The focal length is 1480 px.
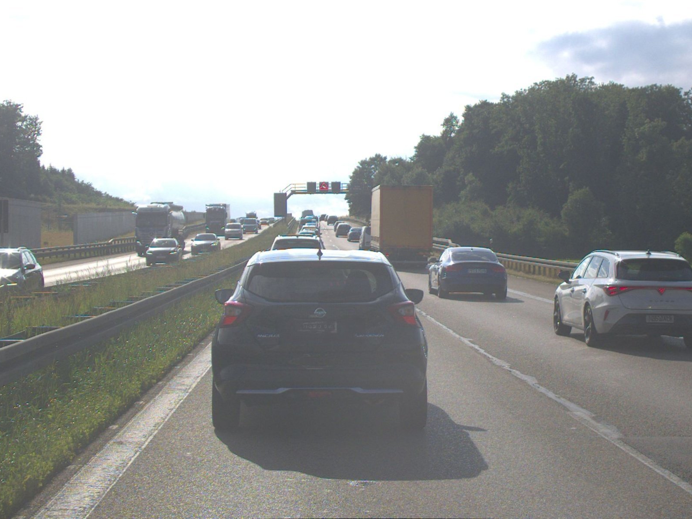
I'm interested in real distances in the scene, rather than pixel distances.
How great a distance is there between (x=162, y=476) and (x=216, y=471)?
0.39 meters

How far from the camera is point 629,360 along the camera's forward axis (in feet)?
64.4

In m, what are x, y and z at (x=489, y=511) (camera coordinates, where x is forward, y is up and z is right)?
(8.48, -1.44, 0.82)

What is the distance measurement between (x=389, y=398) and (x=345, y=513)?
2.93 metres

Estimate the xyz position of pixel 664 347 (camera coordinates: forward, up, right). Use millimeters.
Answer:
(22097, -1312, 4756)

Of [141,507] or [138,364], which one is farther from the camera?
[138,364]

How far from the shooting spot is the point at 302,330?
1137 cm

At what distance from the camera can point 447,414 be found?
43.8ft

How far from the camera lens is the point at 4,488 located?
8665mm

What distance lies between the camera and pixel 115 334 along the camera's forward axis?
643 inches

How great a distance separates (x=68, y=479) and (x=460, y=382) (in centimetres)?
741

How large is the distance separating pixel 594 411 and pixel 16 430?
18.3ft

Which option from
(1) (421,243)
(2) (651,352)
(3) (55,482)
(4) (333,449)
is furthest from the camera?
(1) (421,243)

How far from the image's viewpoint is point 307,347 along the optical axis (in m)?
11.3

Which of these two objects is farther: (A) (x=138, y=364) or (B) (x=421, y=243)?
(B) (x=421, y=243)

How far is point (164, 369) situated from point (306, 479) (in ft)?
23.3

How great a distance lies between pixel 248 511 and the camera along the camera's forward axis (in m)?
8.52

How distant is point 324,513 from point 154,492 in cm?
125

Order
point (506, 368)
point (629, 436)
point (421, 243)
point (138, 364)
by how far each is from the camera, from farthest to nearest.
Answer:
1. point (421, 243)
2. point (506, 368)
3. point (138, 364)
4. point (629, 436)

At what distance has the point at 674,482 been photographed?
9500 mm

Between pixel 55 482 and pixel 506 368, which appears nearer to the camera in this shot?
pixel 55 482

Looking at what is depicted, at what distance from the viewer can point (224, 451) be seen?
430 inches

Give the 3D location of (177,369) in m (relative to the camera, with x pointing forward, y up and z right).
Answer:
(17.27, -1.27, -1.95)
